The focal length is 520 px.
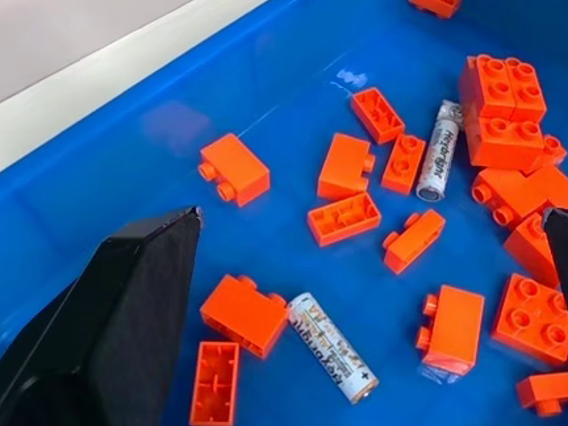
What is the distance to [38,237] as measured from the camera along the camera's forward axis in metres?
0.203

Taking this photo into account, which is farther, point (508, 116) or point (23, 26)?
point (23, 26)

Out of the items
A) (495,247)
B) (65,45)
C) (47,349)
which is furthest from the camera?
(65,45)

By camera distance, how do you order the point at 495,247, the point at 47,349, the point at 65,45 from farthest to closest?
the point at 65,45, the point at 495,247, the point at 47,349

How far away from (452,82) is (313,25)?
0.285 ft

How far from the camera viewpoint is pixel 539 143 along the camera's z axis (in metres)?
0.230

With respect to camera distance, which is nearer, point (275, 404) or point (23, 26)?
point (275, 404)

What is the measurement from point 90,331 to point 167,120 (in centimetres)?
16.9

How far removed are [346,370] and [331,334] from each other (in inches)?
0.56

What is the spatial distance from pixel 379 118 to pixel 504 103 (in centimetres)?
6.1

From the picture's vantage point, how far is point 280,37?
249 millimetres

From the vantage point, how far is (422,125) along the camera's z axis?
27.0 centimetres

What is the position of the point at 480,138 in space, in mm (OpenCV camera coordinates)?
(90, -34, 231)

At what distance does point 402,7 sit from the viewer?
1.041ft

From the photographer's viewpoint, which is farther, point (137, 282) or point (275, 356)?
point (275, 356)

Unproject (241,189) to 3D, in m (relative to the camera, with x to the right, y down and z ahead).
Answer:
(-0.019, -0.010, 0.232)

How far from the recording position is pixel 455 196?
0.245 m

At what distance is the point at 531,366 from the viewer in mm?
199

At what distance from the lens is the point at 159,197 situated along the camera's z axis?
243 millimetres

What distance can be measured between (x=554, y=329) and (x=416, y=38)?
0.618 feet

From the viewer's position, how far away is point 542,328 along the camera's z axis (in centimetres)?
20.0

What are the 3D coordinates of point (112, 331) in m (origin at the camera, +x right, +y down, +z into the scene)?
(-0.021, 0.015, 0.066)

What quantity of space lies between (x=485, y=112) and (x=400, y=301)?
9.8 cm
